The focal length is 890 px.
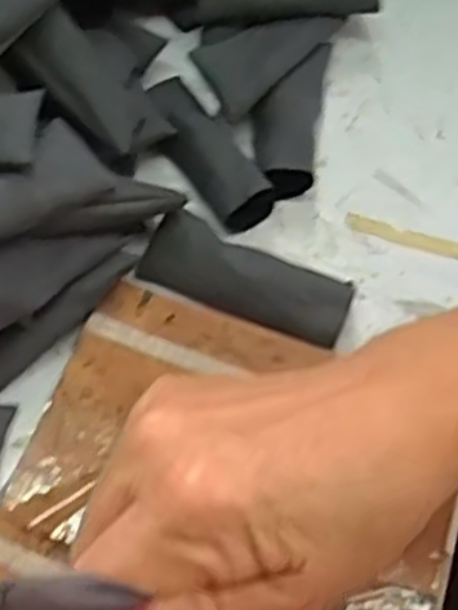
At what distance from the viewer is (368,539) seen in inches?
9.33

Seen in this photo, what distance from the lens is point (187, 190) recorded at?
486mm

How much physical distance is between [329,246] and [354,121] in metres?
0.085

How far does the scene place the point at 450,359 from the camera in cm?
26.6

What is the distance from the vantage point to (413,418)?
0.818 feet

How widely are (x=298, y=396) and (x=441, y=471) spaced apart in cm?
4.2

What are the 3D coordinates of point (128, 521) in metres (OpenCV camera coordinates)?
(-0.026, 0.053, 0.230)

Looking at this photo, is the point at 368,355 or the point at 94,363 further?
the point at 94,363

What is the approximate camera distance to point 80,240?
42.3cm

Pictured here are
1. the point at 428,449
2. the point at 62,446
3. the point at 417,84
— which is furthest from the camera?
the point at 417,84

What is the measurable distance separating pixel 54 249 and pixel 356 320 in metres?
0.151

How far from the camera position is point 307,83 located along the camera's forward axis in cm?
49.2

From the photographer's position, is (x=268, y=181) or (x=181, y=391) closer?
(x=181, y=391)

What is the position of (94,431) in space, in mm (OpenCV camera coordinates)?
(-60, 56, 403)

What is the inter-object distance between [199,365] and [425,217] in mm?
145

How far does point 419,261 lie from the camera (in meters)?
0.460

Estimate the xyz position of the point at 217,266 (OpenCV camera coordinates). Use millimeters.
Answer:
(-6, -19, 429)

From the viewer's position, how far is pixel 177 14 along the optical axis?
20.19 inches

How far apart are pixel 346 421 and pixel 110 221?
0.211 metres

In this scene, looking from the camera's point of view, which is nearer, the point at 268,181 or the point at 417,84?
the point at 268,181

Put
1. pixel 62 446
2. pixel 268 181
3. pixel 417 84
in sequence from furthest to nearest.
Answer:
pixel 417 84 → pixel 268 181 → pixel 62 446

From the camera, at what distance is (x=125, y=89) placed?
1.461ft

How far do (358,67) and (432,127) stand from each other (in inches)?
2.21
